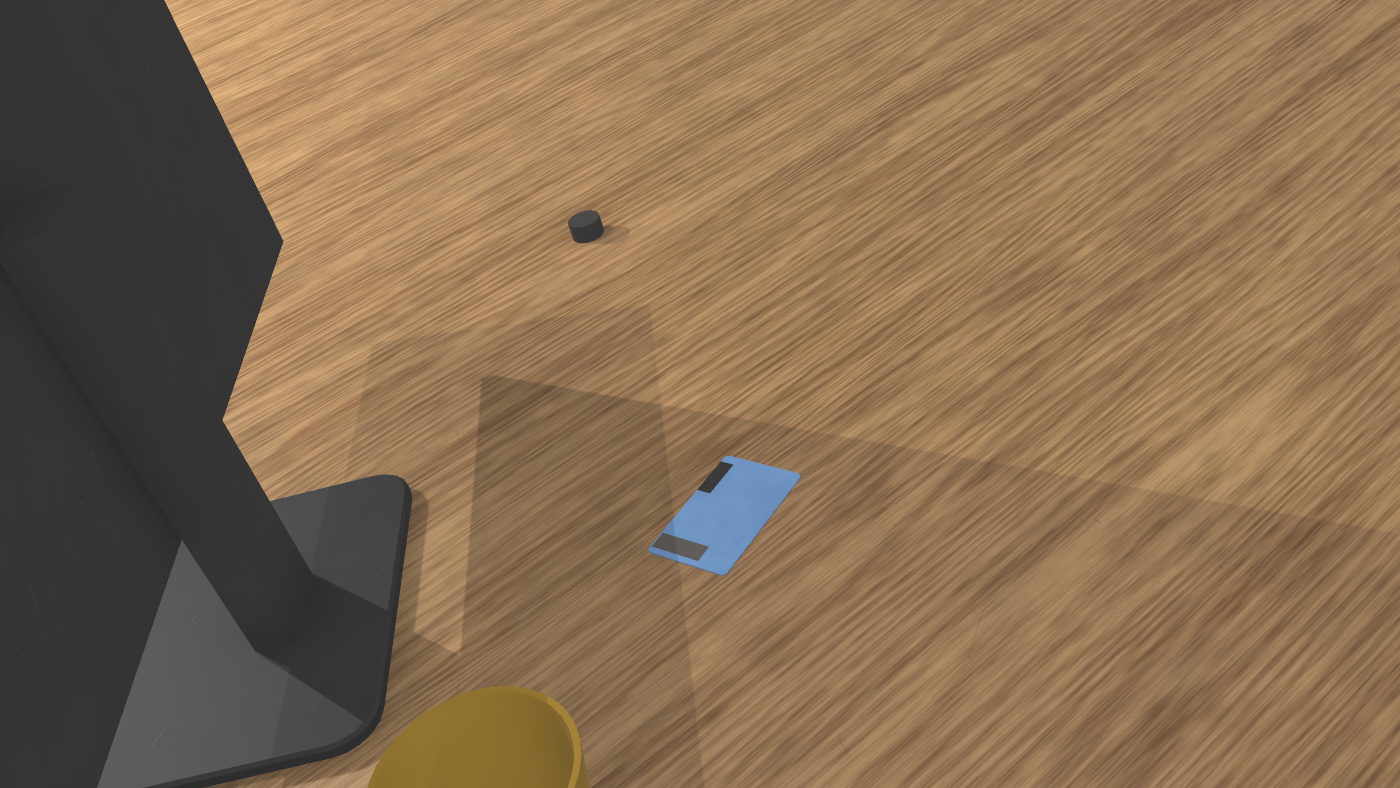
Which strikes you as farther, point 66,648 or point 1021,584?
point 1021,584

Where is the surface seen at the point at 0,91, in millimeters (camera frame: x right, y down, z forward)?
(-330, -143, 610)

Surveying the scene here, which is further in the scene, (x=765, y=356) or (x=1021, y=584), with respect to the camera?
(x=765, y=356)

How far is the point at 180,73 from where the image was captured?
0.824m

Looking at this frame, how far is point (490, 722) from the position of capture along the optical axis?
1.845ft

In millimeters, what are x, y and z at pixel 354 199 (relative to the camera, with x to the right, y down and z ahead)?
(-320, -180, 1198)

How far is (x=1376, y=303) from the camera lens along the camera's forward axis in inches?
29.76

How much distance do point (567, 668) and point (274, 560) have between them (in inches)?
7.16

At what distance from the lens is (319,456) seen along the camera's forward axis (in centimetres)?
88.3

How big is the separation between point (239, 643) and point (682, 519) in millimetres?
262

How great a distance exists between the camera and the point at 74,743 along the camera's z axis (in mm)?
545

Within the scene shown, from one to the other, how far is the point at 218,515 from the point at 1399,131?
0.802m

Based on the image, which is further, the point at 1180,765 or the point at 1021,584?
the point at 1021,584

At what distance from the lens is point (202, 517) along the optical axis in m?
0.668

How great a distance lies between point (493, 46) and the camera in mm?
1431

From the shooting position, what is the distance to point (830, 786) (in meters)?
0.584

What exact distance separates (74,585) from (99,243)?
0.162 metres
